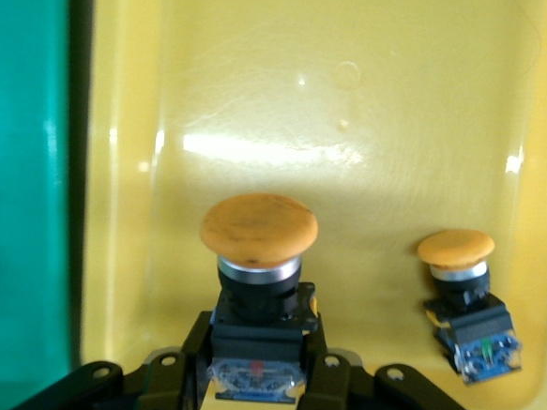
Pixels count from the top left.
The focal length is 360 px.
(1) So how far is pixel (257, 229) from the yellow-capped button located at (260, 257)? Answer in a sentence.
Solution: That's roughly 12 millimetres.
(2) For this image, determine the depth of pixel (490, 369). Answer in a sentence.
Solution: I'd say 196 millimetres.
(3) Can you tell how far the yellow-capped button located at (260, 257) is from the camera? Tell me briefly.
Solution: 116 millimetres from the camera.
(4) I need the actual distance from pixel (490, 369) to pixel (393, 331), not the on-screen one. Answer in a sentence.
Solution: It's about 54 millimetres.
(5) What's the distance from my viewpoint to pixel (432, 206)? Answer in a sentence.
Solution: That's 213 millimetres.
